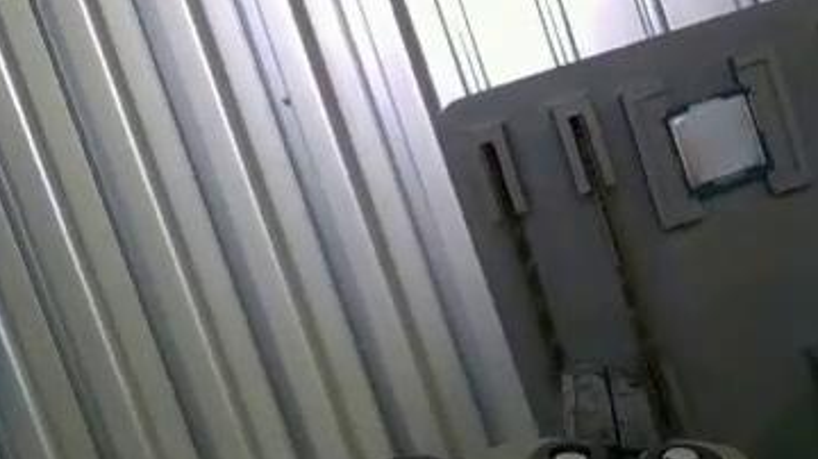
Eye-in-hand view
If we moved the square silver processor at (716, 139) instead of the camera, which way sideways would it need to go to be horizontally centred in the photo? left
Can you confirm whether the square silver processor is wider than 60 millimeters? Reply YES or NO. NO
